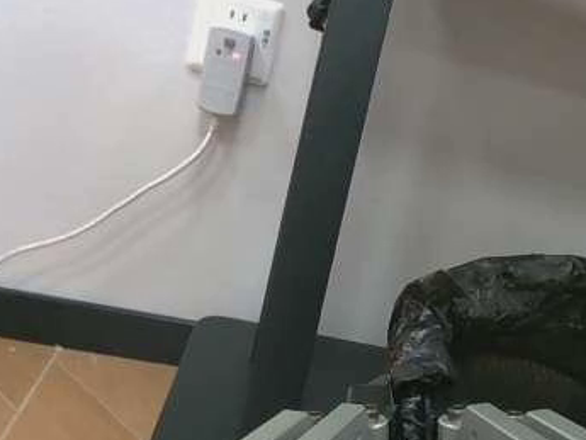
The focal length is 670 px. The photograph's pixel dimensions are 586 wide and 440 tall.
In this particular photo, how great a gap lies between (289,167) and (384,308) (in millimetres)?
209

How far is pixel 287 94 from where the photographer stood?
731mm

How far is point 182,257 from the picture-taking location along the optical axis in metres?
0.79

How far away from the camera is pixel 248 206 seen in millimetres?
771

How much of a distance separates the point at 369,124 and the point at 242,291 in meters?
0.25

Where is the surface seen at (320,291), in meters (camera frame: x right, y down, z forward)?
(0.020, 0.051, 0.475)

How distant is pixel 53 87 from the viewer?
731 mm

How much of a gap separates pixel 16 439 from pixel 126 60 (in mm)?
388

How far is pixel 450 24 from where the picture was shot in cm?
70.5

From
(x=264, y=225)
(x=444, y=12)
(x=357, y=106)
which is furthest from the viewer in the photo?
(x=264, y=225)

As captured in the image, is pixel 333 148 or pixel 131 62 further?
pixel 131 62

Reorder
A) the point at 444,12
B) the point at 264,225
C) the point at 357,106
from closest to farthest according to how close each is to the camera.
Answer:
the point at 357,106
the point at 444,12
the point at 264,225

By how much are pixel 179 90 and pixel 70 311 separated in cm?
28.9

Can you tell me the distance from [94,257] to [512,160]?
49.0cm

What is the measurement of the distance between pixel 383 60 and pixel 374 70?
27.3 cm

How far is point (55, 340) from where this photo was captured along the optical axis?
81.6cm

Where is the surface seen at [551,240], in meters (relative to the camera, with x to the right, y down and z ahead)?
(0.312, 0.024, 0.781)

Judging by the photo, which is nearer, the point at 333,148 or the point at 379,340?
the point at 333,148

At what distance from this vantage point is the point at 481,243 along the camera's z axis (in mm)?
783

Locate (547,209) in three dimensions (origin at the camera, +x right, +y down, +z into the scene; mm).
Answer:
(302, -12, 769)

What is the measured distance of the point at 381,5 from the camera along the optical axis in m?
0.45

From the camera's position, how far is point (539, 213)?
2.525 ft

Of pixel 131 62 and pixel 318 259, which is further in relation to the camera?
pixel 131 62
